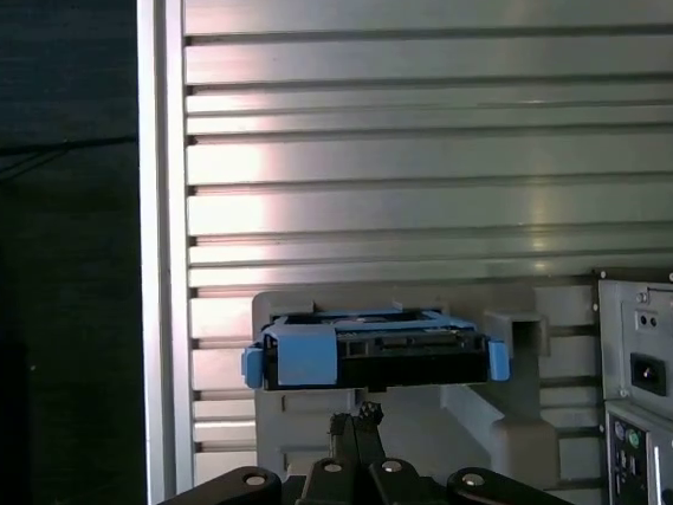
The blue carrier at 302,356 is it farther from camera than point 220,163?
no
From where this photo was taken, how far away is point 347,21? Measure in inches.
About 14.5 in.
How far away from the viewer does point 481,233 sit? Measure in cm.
I'd say 36.9 cm.
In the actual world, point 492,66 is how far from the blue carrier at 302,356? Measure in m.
About 0.290 m, straight-line.
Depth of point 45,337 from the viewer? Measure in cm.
I'd say 115.2 cm.
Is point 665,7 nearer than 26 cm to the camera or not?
no
